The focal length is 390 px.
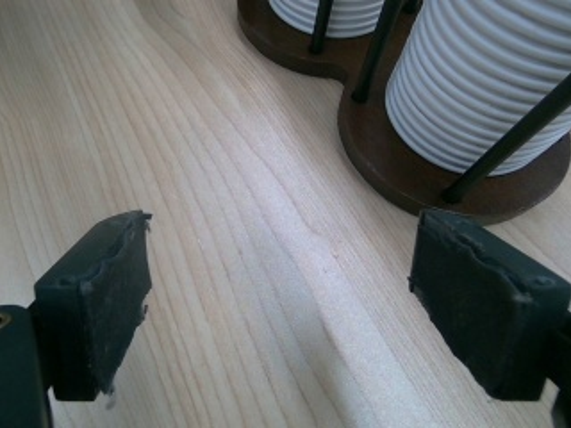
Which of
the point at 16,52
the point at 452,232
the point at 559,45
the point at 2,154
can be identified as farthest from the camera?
the point at 16,52

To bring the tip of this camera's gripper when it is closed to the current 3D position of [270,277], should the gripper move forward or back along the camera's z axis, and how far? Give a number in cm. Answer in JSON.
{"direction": "forward", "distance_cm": 5.1}

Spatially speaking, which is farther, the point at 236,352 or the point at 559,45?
the point at 236,352

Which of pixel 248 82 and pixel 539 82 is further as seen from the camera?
pixel 248 82

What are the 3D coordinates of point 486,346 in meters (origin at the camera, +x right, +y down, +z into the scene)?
(0.037, 0.025, 0.076)

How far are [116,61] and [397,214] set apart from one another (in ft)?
0.560

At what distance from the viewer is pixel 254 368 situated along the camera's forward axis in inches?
5.81

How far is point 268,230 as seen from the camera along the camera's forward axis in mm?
173

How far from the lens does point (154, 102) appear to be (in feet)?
0.651

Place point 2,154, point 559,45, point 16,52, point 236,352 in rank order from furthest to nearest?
point 16,52 → point 2,154 → point 236,352 → point 559,45

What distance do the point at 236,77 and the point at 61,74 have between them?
97mm

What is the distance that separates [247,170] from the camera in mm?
185

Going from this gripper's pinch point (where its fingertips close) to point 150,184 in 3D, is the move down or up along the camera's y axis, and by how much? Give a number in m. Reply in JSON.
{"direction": "up", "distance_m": 0.020}

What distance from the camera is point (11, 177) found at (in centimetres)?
17.3

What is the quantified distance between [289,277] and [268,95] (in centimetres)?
10.0

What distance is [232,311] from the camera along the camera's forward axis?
6.15 inches

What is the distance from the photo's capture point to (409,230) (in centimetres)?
17.9

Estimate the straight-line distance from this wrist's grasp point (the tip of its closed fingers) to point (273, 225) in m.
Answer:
0.062

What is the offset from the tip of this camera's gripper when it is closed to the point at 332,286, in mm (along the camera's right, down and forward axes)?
(21, 24, 52)

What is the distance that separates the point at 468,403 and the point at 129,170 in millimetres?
172

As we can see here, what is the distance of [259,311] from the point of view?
0.516 feet

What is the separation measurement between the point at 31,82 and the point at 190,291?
0.488ft

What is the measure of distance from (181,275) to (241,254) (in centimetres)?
2.7

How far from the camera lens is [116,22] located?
0.222 meters

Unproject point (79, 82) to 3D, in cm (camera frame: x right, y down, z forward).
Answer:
(-11.2, -7.1, 20.0)

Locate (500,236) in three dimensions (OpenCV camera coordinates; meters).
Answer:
(0.095, 0.010, 0.182)

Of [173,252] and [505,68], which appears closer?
[505,68]
